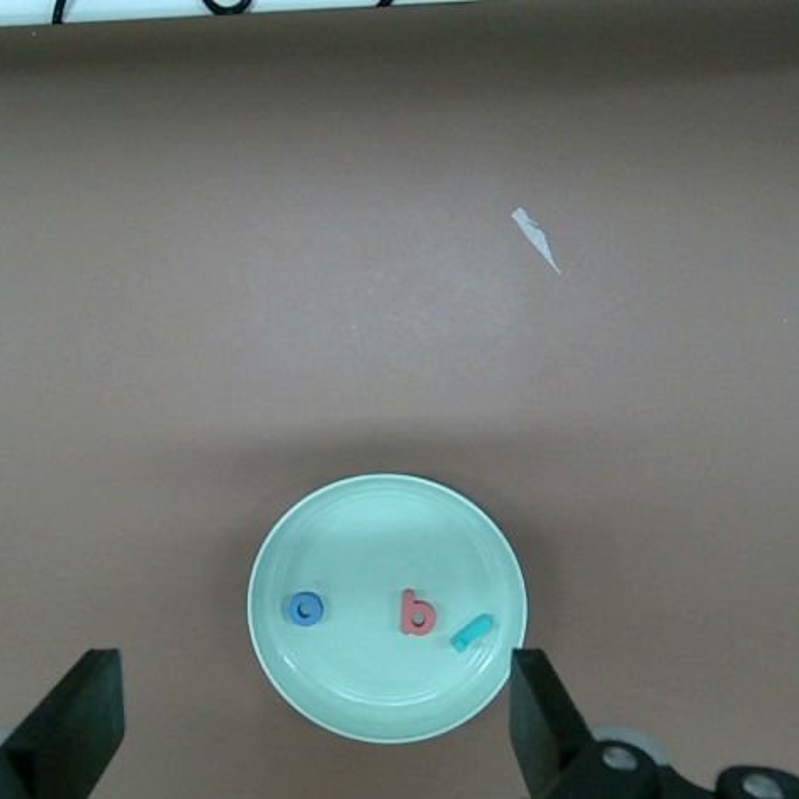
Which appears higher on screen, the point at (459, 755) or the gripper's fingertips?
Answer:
the gripper's fingertips
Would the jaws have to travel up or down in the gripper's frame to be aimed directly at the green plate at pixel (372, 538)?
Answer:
down
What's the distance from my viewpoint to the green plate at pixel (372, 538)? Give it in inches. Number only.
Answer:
19.1
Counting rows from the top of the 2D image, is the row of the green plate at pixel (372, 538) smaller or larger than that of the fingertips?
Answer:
smaller
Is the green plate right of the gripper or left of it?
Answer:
right
